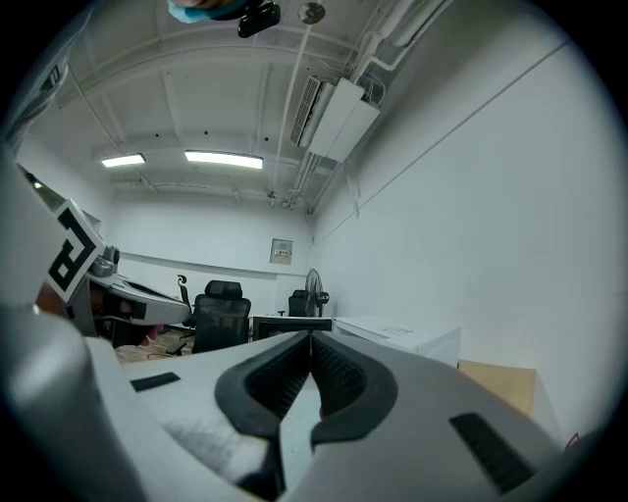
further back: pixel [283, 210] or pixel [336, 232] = pixel [283, 210]
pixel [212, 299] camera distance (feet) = 3.8
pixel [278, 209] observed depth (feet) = 10.6
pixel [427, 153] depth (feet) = 2.7
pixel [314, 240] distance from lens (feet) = 10.5
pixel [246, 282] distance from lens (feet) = 9.3
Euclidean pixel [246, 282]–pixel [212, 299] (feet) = 5.7
